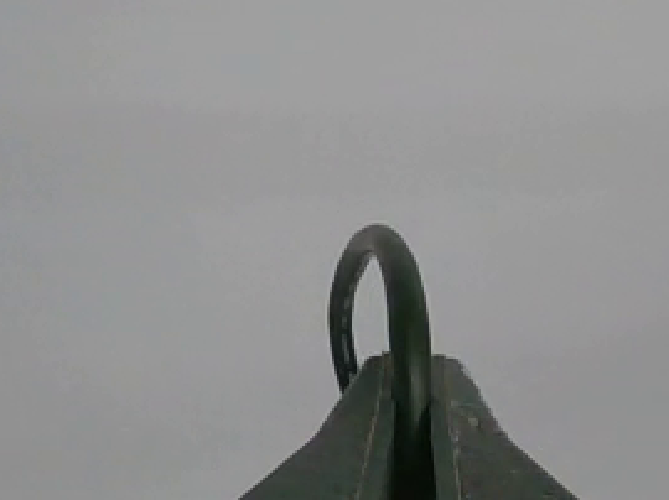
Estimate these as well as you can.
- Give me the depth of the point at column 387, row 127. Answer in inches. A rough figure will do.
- Roughly 21 inches.
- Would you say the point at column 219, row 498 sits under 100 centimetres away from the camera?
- yes
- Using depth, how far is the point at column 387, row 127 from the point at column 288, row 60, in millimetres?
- Somewhere around 65 millimetres.
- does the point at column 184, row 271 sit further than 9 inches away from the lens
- yes
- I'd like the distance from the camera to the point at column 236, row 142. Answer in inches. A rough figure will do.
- I'd say 20 inches.
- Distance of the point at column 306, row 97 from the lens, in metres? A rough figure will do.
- 0.51 metres from the camera.
